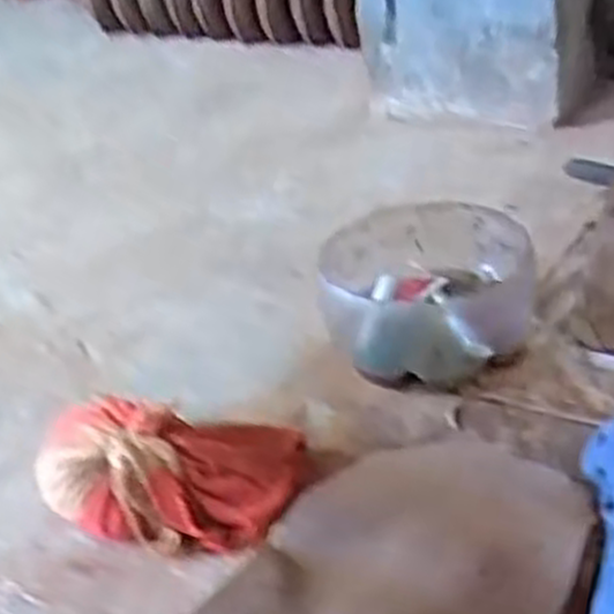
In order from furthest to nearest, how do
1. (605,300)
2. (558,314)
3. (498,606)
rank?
(558,314) > (605,300) > (498,606)

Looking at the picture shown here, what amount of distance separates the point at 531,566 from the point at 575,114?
41.31 inches

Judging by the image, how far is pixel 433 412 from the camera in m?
0.984

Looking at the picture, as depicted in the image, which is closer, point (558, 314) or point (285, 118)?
point (558, 314)

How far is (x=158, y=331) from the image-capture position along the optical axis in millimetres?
1188

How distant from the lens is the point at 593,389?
3.104 feet

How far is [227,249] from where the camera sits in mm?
1294

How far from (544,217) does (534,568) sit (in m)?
0.765

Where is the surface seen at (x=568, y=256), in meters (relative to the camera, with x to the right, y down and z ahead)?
(0.348, -0.067, 1.207)

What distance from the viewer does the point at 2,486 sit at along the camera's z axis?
0.992 m

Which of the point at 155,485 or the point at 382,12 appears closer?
the point at 155,485

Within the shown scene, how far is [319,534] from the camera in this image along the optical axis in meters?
0.778

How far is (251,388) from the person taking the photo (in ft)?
3.662

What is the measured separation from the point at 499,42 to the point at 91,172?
72.5 cm

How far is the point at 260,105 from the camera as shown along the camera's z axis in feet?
5.925

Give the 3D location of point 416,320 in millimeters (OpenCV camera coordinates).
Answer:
(111, 14, 926)

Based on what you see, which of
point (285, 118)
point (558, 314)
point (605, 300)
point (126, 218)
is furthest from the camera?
point (285, 118)

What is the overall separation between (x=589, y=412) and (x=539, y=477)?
20.8cm

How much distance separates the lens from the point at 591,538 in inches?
27.33

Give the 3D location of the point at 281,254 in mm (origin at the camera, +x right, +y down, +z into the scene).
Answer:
(-34, -72, 1310)

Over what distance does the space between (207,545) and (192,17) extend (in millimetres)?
1658

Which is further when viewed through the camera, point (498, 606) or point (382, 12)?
point (382, 12)

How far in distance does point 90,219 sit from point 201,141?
362mm
